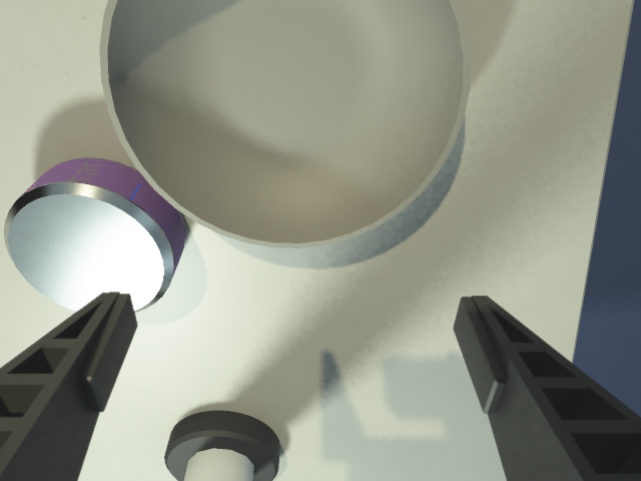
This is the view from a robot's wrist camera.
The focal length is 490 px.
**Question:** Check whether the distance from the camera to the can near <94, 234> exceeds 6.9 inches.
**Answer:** yes

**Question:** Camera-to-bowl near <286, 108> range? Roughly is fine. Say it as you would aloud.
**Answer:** nine inches

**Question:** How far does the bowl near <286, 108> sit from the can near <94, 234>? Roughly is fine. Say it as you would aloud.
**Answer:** four inches

